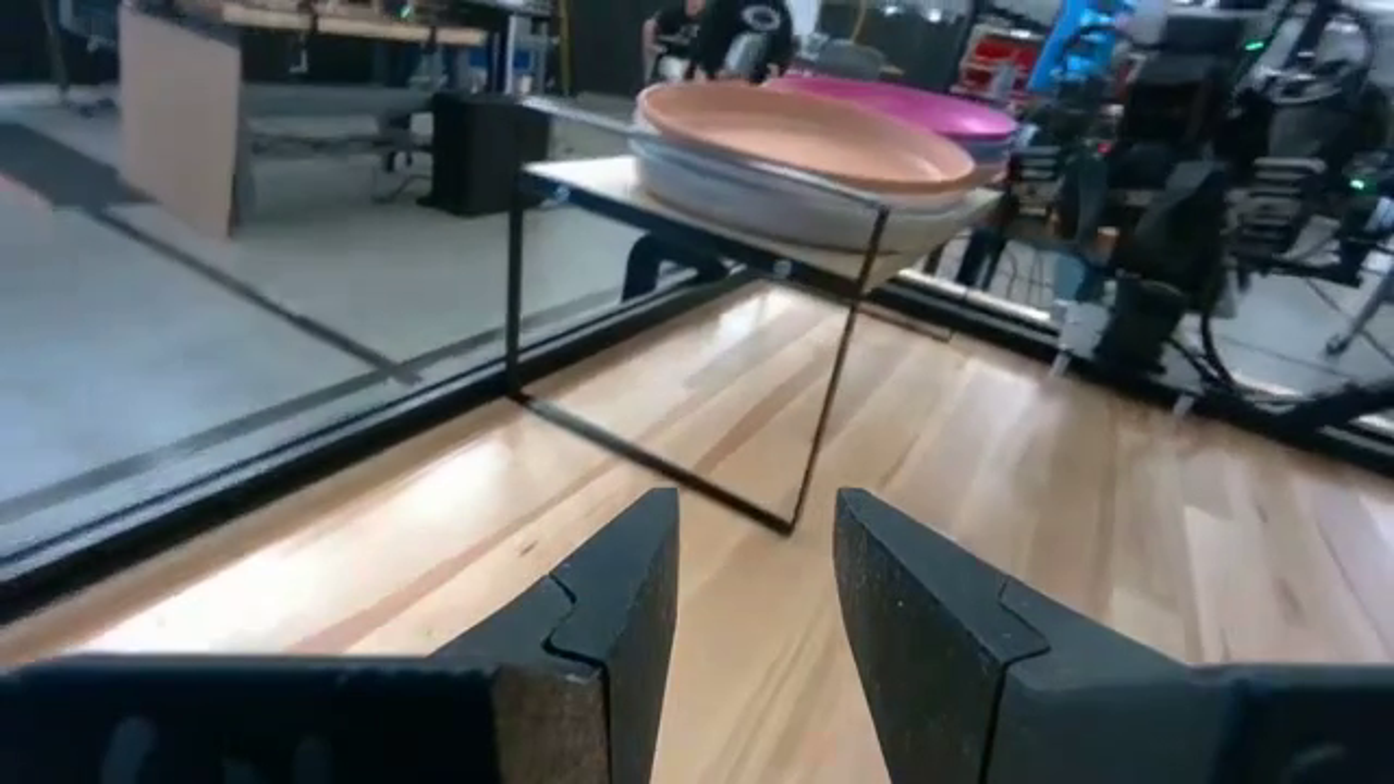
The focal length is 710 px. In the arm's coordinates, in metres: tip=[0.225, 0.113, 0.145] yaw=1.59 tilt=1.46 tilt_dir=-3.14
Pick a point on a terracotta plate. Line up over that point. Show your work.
Terracotta plate: pixel (815, 133)
Spot straight below the gripper: below the picture
Offset right in the picture ≈ 0.056 m
Offset up in the picture ≈ 0.388 m
Picture right, in the arm's axes = (cos(yaw), sin(yaw)) = (cos(1.59), sin(1.59)) = (-0.019, 1.000)
Picture up, in the arm's axes = (-sin(yaw), cos(yaw)) = (-1.000, -0.019)
Move = offset right · picture right + offset up · picture up = 0.056 · (-0.019, 1.000) + 0.388 · (-1.000, -0.019) = (-0.389, 0.049) m
Goal = tip + move = (0.225, 0.113) + (-0.389, 0.049) = (-0.164, 0.162) m
Length of the move = √((-0.389)² + 0.049²) = 0.392 m
Lined up to begin with (within 0.02 m)? 0.392 ≥ 0.02, so no
